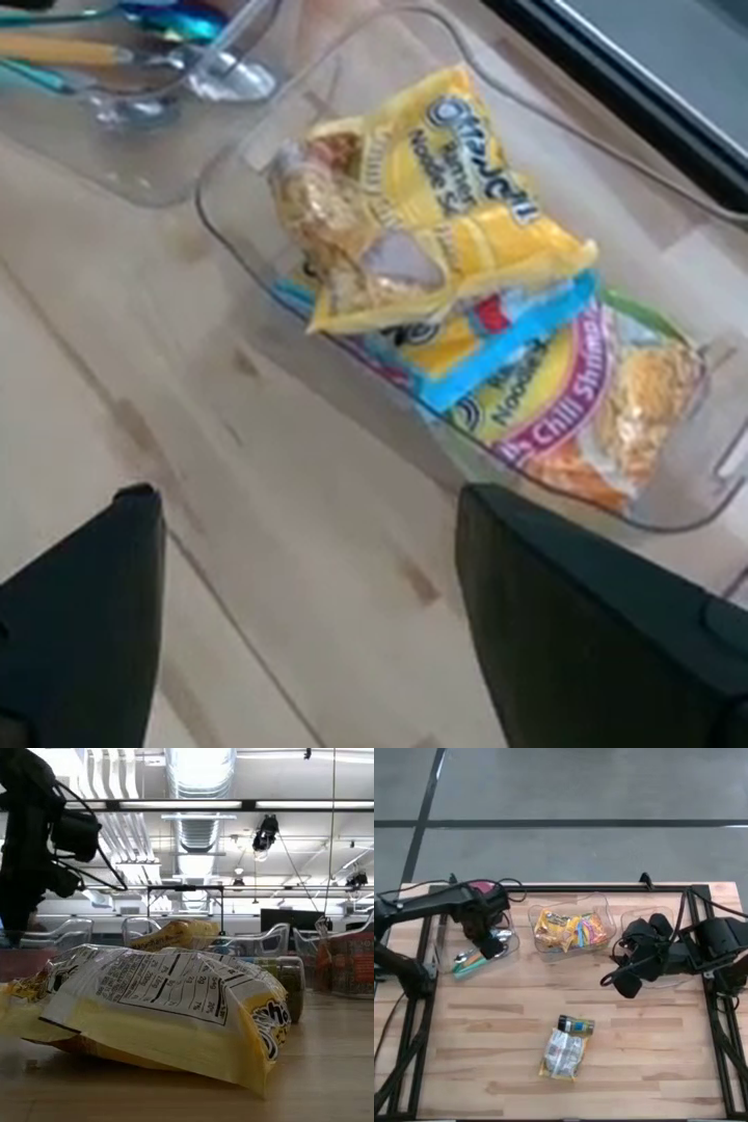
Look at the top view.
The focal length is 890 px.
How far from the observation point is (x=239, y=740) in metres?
0.389

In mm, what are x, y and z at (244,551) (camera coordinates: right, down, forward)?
(-63, 86, 426)

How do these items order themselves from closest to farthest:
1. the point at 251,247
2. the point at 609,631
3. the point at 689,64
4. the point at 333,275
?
the point at 609,631, the point at 333,275, the point at 251,247, the point at 689,64

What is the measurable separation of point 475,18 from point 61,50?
266 millimetres

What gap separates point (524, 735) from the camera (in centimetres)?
9.9

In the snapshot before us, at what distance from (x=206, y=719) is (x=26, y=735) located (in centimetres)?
36.6

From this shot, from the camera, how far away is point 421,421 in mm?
420

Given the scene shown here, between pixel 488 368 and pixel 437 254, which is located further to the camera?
pixel 488 368

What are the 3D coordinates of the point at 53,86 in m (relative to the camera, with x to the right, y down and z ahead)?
(-0.199, -0.179, 0.531)

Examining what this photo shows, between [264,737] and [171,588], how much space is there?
0.265ft

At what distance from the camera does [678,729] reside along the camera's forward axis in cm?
7.1

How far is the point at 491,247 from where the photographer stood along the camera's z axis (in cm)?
37.9

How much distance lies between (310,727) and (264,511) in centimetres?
10.3

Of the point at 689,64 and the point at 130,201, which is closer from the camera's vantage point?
the point at 130,201

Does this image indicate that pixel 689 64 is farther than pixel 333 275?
Yes

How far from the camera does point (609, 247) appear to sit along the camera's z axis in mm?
521

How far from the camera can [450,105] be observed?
0.430 m

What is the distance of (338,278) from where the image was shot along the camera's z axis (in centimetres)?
37.7

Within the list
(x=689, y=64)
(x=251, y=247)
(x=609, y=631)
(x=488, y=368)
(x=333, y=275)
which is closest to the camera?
(x=609, y=631)

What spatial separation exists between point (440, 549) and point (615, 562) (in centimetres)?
35.3

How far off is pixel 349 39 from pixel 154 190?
166 mm

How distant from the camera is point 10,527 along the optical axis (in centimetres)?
41.8

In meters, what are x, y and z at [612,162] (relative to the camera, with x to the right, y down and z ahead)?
(0.137, -0.123, 0.547)
